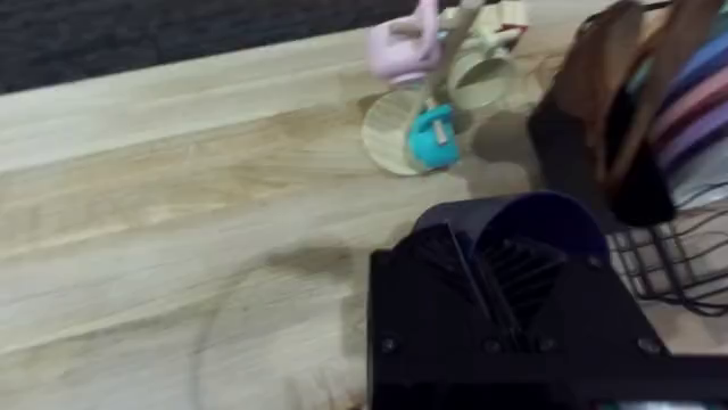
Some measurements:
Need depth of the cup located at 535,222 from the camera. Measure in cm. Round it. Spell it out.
twenty centimetres

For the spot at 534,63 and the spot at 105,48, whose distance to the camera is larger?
the spot at 105,48

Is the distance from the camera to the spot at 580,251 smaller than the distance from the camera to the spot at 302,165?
yes

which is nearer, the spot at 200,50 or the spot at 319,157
the spot at 319,157

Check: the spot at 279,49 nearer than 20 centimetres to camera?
no

